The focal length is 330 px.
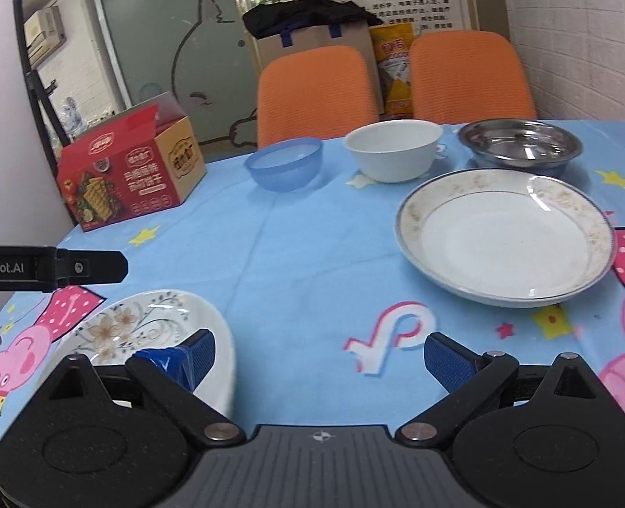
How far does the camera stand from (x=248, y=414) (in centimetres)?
18.0

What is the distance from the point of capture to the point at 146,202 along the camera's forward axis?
18.36 inches

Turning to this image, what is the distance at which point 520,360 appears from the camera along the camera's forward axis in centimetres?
16.1

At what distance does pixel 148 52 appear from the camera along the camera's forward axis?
132.6 centimetres

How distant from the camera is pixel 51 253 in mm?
102

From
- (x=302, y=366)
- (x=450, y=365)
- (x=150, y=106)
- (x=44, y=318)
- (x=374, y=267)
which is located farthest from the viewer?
(x=150, y=106)

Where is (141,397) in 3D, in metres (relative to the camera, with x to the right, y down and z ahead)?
(-0.046, 0.038, 0.075)

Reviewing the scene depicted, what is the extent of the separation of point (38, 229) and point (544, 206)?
935 mm

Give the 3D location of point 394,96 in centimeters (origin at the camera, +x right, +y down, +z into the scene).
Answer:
(30.6, -59.4, 114.5)

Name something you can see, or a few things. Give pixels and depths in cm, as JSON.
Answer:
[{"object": "gold-rimmed plate", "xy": [506, 236], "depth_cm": 24.4}]

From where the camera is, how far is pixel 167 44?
1.299m

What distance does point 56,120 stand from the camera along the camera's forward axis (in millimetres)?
552

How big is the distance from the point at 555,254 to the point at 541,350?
91 mm

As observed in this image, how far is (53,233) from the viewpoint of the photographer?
659 millimetres

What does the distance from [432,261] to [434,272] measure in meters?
0.036

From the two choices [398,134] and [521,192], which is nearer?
[521,192]

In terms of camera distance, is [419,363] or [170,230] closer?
[419,363]

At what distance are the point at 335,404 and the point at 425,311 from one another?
0.087m
